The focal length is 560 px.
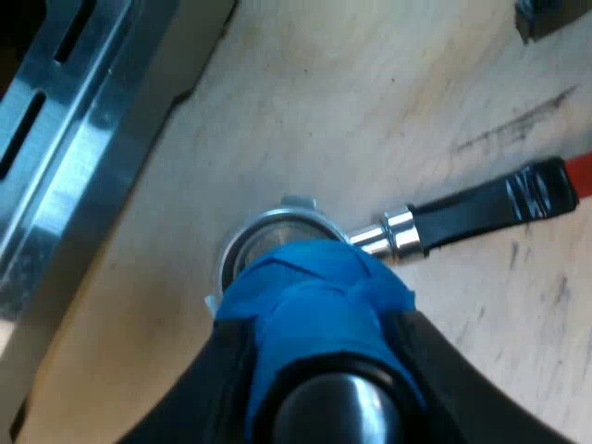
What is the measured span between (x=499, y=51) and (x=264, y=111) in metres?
0.119

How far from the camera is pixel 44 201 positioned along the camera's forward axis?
20.7 centimetres

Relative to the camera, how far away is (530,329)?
0.871 ft

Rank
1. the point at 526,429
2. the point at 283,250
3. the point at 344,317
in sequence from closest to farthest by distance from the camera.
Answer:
the point at 526,429
the point at 344,317
the point at 283,250

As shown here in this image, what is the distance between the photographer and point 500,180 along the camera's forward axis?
24.5cm

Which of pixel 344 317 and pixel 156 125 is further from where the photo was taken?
pixel 156 125

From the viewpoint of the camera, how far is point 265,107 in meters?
0.270

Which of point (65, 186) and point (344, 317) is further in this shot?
point (65, 186)

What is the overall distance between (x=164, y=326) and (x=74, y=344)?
0.133ft

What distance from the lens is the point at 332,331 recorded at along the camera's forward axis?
0.298 ft

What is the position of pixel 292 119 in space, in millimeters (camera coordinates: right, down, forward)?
(-5, -56, 270)

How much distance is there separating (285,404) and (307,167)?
0.198 m

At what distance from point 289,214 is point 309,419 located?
0.151 metres

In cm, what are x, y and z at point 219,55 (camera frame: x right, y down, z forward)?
(-4.0, -8.7, 27.2)

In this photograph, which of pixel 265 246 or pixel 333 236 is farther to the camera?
pixel 265 246

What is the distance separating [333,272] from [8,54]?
17.0 centimetres

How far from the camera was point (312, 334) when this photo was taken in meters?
0.091

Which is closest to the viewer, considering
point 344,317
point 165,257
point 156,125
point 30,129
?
point 344,317

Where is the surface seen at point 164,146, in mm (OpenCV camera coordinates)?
(-66, -42, 266)

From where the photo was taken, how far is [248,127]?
0.883 ft

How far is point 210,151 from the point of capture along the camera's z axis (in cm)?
26.7

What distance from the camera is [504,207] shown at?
0.801 feet

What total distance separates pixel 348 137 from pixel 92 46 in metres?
0.119
